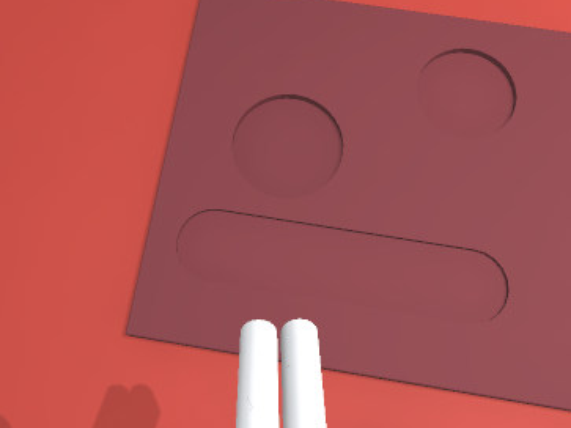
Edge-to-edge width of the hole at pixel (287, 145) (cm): 5.4
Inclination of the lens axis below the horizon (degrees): 75
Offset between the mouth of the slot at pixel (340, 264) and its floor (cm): 0.3
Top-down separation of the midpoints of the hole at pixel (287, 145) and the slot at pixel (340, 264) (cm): 6.3
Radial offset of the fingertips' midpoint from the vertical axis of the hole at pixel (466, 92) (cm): 16.4
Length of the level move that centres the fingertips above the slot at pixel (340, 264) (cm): 5.7
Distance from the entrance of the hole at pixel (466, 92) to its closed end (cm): 0.5
